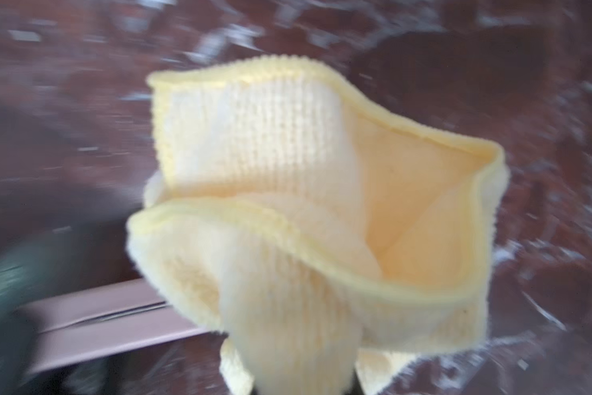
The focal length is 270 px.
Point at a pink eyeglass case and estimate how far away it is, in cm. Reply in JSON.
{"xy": [101, 322], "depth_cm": 12.8}
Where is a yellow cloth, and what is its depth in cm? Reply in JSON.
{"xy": [269, 159], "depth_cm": 6.2}
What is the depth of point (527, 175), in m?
0.199
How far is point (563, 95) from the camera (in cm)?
18.5
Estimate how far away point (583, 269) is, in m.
0.223
